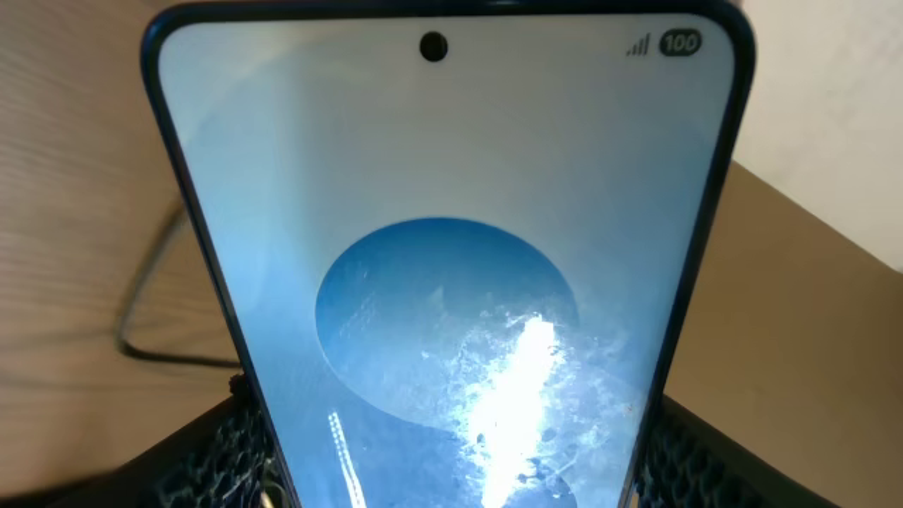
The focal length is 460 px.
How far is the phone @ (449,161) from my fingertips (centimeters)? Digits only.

5.6

